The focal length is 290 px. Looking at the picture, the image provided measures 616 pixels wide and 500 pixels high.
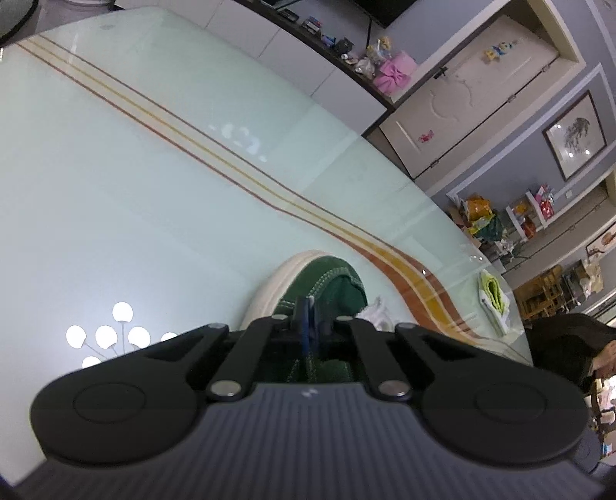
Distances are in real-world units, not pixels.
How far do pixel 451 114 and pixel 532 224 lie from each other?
4.367 feet

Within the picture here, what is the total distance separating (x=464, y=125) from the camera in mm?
2140

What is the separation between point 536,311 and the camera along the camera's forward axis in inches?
110.95

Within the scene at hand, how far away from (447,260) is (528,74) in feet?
8.099

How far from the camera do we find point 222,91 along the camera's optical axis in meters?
0.367

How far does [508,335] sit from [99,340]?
890 mm

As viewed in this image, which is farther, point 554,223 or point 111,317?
point 554,223

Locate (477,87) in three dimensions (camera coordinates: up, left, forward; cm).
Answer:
(141.3, -155.3, 203.1)

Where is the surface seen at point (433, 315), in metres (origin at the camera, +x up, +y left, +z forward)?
(-0.115, -0.191, 0.402)

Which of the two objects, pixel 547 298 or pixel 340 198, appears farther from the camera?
pixel 547 298

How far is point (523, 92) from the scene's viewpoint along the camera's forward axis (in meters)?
1.698

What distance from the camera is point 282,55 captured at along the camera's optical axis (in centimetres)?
136.6

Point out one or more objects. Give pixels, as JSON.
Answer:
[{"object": "sneaker", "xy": [331, 285]}, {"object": "pale glass table", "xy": [135, 192]}]

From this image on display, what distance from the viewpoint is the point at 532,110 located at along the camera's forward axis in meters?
1.619

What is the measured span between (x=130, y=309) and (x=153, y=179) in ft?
0.388

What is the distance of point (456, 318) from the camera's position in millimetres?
453

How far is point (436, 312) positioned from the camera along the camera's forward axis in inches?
16.25

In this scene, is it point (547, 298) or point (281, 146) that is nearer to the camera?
point (281, 146)
